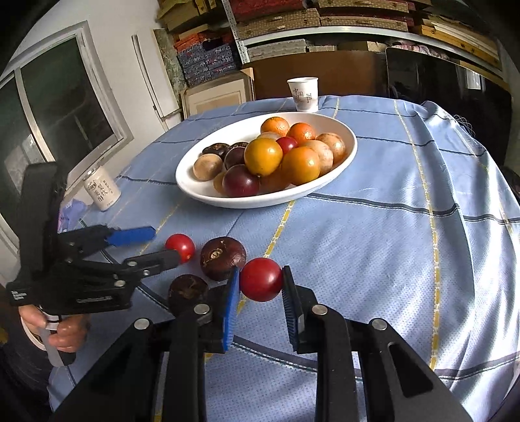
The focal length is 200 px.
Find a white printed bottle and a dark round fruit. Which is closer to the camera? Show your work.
White printed bottle: at (101, 190), depth ≈ 31.2 cm
Dark round fruit: at (223, 258), depth ≈ 16.5 cm
Depths: 16.5 < 31.2
Closer: dark round fruit
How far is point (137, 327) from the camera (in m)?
0.06
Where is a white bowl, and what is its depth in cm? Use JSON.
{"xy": [260, 203], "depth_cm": 18.5}
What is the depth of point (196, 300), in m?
0.14
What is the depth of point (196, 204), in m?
0.26
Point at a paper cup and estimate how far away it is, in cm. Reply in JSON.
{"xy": [303, 94], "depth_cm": 38.3}
